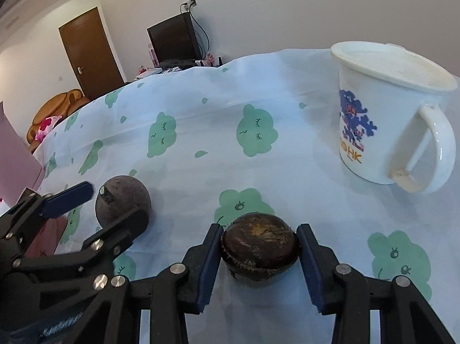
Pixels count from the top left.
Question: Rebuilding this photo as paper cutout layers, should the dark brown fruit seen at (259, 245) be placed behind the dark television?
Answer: No.

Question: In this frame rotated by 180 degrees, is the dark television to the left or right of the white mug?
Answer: Right.

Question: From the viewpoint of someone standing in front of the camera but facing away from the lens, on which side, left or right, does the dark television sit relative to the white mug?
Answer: Left.

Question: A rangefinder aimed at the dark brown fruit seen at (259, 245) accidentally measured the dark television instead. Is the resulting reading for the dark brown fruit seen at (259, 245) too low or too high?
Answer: Too high.

